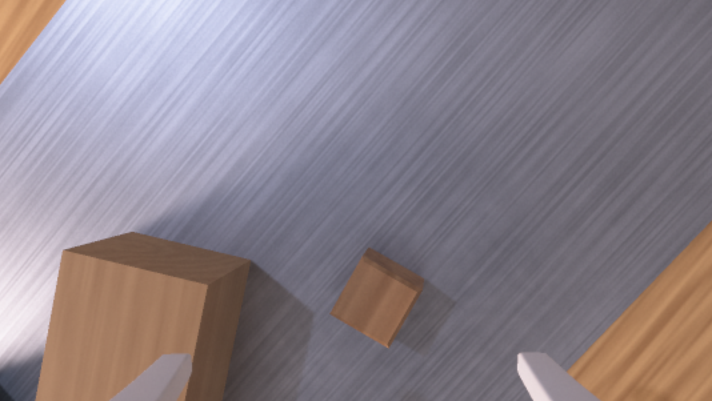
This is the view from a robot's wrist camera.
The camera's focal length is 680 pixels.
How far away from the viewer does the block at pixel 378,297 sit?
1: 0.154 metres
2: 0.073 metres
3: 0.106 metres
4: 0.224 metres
4
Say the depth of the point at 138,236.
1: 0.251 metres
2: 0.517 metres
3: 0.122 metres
1
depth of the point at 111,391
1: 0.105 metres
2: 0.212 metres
2
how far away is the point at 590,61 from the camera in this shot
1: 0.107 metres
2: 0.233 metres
2
